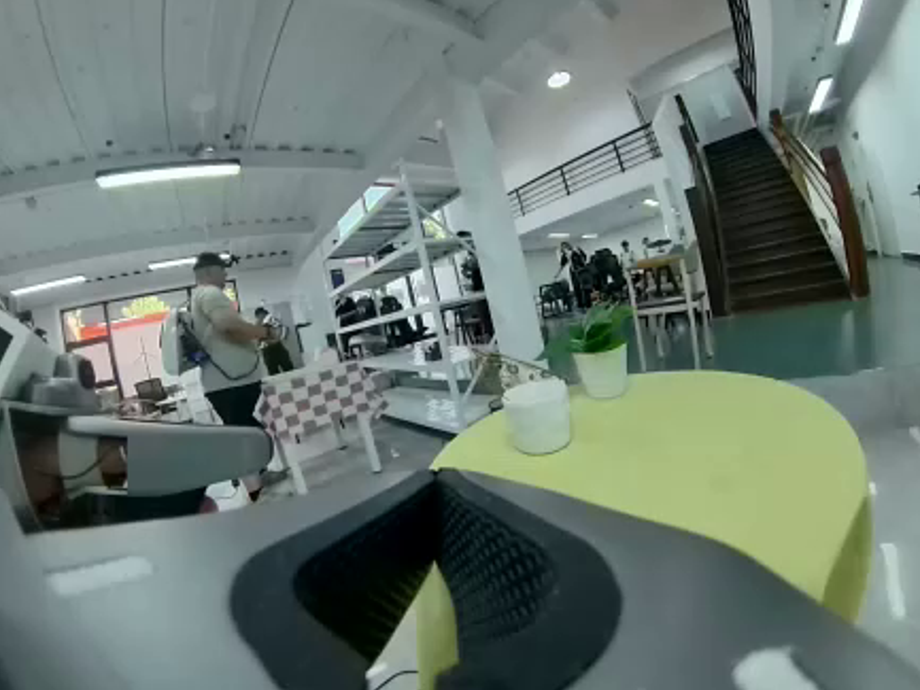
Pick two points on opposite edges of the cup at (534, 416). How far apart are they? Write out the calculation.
Actual size ≈ 9.2 cm
Edges: (506, 421), (569, 411)
Size in the image = √((569 - 506)² + (421 - 411)²) = 64 px
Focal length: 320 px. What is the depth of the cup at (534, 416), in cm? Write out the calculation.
Distance from the camera = focal length × actual size / size in the image = 320 × 9.2 / 64 = 46.0 cm
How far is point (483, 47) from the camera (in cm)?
178.0
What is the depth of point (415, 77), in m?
2.228
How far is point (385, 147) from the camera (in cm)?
283.8
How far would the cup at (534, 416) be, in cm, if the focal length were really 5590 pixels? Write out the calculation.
Distance from the camera = focal length × actual size / size in the image = 5590 × 9.2 / 64 = 803.6 cm
